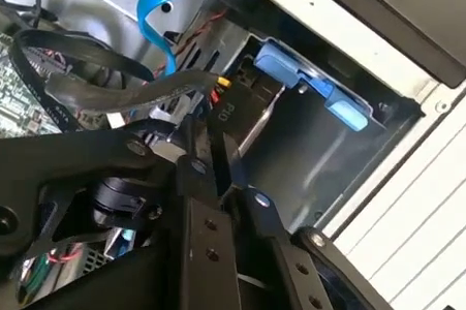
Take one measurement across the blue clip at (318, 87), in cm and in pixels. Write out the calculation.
True size ≈ 4.7 cm
Endpoints: (261, 50), (368, 120)
Size in the image = sqrt((368 - 261)^2 + (120 - 50)^2) = 128 px
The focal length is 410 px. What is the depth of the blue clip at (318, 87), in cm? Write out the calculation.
Distance from the camera = focal length * true size / size in the image = 410 * 4.7 / 128 = 15.1 cm
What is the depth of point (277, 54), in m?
0.14
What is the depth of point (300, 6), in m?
0.13
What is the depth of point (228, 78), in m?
0.16
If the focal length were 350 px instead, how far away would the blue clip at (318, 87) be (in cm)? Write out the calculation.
Distance from the camera = focal length * true size / size in the image = 350 * 4.7 / 128 = 12.9 cm
